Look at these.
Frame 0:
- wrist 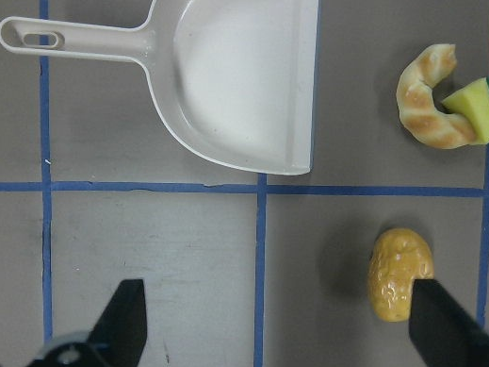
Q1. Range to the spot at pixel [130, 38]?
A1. About 0.412 meters from the camera.

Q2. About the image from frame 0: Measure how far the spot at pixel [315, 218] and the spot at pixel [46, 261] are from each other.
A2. Straight line: 0.301 meters.

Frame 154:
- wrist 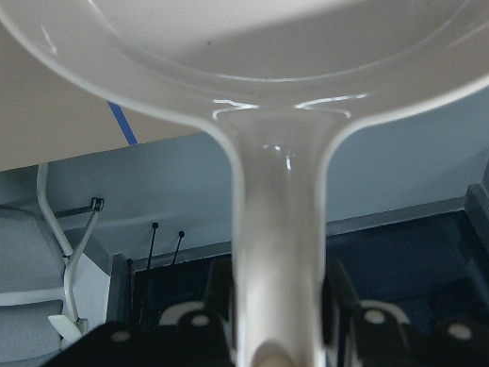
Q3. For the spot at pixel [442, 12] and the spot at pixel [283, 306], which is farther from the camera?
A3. the spot at pixel [442, 12]

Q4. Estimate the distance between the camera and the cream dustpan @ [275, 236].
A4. Roughly 0.143 meters from the viewpoint.

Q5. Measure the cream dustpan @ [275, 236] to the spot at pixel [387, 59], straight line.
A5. About 0.098 meters apart.

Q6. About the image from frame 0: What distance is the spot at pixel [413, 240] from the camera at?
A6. The camera is 0.428 meters from the spot at pixel [413, 240].

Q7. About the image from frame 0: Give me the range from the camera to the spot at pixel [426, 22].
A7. About 0.457 meters from the camera.

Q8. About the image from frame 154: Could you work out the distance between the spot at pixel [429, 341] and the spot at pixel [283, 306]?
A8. About 0.049 meters.

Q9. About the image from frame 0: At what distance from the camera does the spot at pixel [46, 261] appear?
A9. Its depth is about 0.490 meters.

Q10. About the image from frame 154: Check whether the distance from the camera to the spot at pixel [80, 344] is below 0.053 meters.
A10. no

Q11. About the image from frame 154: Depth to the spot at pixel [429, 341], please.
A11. About 0.105 meters from the camera.

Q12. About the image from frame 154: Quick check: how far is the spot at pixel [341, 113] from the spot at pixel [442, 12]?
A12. 0.077 meters

